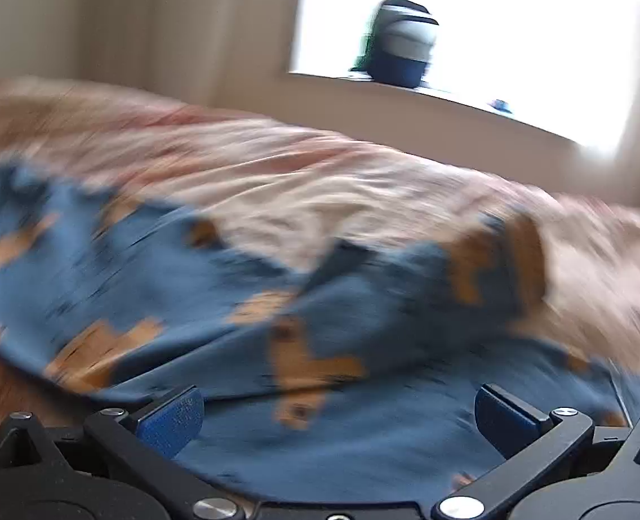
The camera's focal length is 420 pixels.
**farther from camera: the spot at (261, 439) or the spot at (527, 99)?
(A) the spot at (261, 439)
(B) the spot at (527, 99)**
(B) the spot at (527, 99)

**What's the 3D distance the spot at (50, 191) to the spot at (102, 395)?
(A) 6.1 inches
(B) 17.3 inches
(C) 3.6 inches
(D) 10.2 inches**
(D) 10.2 inches

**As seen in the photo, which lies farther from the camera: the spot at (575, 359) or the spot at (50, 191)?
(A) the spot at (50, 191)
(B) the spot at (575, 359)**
(A) the spot at (50, 191)

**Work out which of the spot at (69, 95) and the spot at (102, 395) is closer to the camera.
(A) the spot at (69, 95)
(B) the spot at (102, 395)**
(B) the spot at (102, 395)

